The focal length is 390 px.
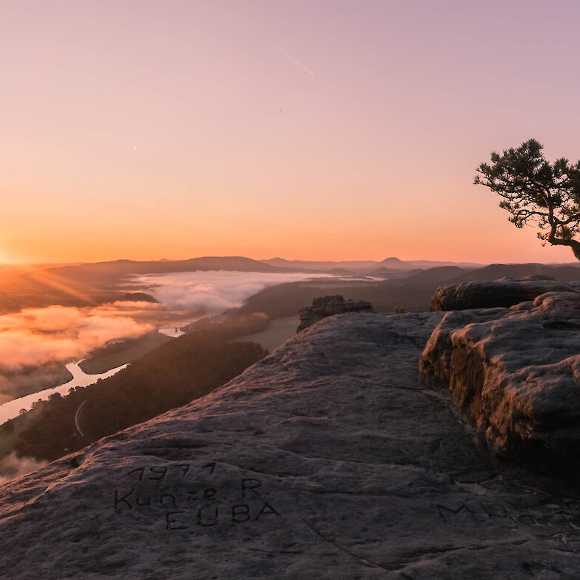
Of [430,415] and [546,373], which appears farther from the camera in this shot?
[430,415]

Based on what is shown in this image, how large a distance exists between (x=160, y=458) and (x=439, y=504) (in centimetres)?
474

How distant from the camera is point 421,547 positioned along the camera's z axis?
16.5ft

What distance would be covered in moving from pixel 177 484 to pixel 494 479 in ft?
17.8

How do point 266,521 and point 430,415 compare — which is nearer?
point 266,521

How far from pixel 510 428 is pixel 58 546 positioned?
281 inches

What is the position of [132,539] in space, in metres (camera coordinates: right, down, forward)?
(-2.05, 3.24, 5.11)

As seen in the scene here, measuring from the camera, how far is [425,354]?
11.4 m

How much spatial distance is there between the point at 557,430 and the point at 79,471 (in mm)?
7903

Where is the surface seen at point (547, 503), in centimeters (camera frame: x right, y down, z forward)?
(398, 330, 608)

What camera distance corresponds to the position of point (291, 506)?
5.87 metres

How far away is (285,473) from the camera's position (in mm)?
6733

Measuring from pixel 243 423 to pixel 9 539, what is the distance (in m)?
4.43

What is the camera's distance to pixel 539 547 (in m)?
4.90

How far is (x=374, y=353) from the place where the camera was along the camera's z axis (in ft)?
44.4

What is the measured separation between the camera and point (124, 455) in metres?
7.23

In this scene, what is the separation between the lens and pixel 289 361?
1345cm

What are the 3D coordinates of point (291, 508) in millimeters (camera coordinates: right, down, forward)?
(17, 3242, 5819)

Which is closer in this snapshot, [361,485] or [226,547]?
[226,547]

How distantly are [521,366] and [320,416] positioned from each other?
4375 millimetres

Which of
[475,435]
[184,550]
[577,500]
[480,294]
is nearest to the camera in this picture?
[184,550]

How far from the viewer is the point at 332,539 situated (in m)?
5.20

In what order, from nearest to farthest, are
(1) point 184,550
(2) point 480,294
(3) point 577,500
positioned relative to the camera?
(1) point 184,550
(3) point 577,500
(2) point 480,294
